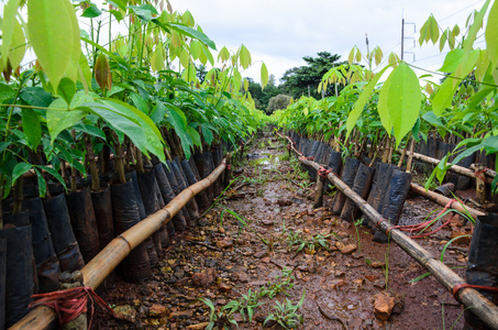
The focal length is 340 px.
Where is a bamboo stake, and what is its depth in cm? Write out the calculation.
Location: (451, 168)
Edges: (398, 150), (491, 180)
Span in the image = sqrt((491 - 398)^2 + (180 - 150)^2) = 98 px
True span: about 68.0 cm
Distance from the camera = focal length * true span / span in the image = 340 * 68.0 / 98 = 235.9 cm
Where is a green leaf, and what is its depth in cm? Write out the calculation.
Location: (404, 100)
Edges: (397, 146), (405, 63)
Span in the image = sqrt((405 - 397)^2 + (146 - 63)^2) = 83 px
True span: about 14.7 cm
Distance from the camera = focal length * true span / span in the image = 340 * 14.7 / 83 = 60.2 cm
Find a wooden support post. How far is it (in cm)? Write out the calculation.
Location: (480, 185)
Edges: (479, 164), (482, 204)
Span in the image = sqrt((482 - 479)^2 + (204 - 164)^2) = 40 px
True span: about 21.5 cm
Distance from the camera = focal length * true span / span in the image = 340 * 21.5 / 40 = 182.8 cm
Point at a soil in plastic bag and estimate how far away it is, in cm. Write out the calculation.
Location: (124, 223)
Edges: (120, 185), (140, 281)
Span in the image = sqrt((140 - 120)^2 + (281 - 185)^2) = 98 px
True span: about 38.9 cm
Distance from the camera = focal length * true span / span in the image = 340 * 38.9 / 98 = 135.0 cm
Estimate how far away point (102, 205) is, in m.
1.271
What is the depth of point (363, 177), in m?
2.080
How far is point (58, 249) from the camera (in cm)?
108.6
